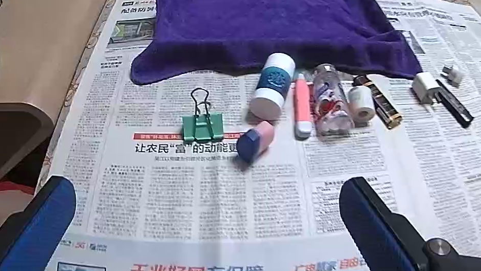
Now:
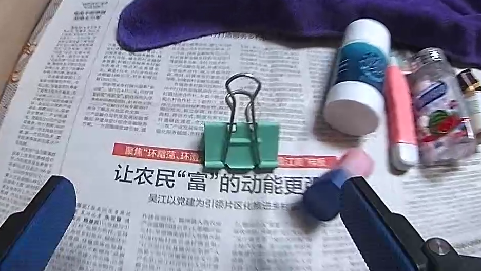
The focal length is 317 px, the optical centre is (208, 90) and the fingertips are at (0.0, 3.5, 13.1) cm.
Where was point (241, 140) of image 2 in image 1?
[202, 124]
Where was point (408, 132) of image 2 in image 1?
[306, 115]
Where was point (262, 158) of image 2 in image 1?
[214, 132]
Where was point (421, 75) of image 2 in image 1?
[317, 81]
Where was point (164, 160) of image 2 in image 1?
[162, 139]
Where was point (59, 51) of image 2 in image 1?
[95, 87]
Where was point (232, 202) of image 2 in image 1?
[199, 157]
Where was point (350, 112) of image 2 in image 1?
[262, 105]
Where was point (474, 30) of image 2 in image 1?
[363, 48]
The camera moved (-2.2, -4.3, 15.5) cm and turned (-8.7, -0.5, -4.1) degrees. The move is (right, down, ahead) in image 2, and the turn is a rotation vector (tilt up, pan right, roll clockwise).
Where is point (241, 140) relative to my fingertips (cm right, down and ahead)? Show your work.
Same point in image 1: (202, 124)
Lens distortion: small
With the camera's turn undone = (202, 124) rotated by (8.7, 0.5, 4.1) degrees = (204, 75)
Parallax in y = 75 - 140 = -65 px
Pixels from centre = 75 - 90 = -15 px
Depth = (focal length * move down - pixels from centre * move ahead) / parallax = (317 * (-4.3) - (-15) * 15.5) / (-65) = (-1363.1 - (-232.5)) / (-65) = -1130.6 / (-65) = 17.4 cm
Right of the camera = (x - centre x) * depth / focal length = (241 - 208) * 17.4 / 317 = 1.8 cm
Down from the camera = (y - centre y) * depth / focal length = (140 - 90) * 17.4 / 317 = 2.7 cm
From the fingertips = (right, down, depth) - fingertips = (1.8, 2.7, 17.4) - (0.0, 3.5, 13.1) = (1.8, -0.8, 4.3) cm
Would closing now pinch that exact spot? no
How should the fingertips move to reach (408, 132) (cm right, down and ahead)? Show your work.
Same point in image 1: (306, 115)
Lens distortion: too large to triangulate
Estimated depth ≈ 17.3 cm
Right of the camera ≈ 12.9 cm
Down from the camera ≈ 2.7 cm
From the fingertips = (right, down, depth) - fingertips = (12.9, 2.7, 17.3) - (0.0, 3.5, 13.1) = (12.9, -0.8, 4.2) cm
Would closing now pinch that exact spot? no
